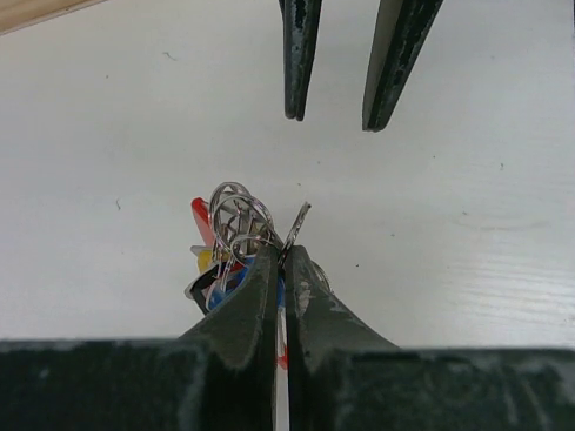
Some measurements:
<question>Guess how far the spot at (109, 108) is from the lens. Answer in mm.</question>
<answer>I'd say 373 millimetres.</answer>
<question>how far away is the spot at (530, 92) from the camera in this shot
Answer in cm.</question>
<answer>Roughly 29.7 centimetres.</answer>
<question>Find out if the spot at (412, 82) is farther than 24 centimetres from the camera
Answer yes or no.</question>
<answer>yes</answer>
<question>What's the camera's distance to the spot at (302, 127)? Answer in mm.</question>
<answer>326 millimetres.</answer>
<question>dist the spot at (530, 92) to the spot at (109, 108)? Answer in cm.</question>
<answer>Around 31.6 centimetres, point to point.</answer>
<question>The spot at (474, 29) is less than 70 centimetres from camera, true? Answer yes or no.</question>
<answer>yes</answer>
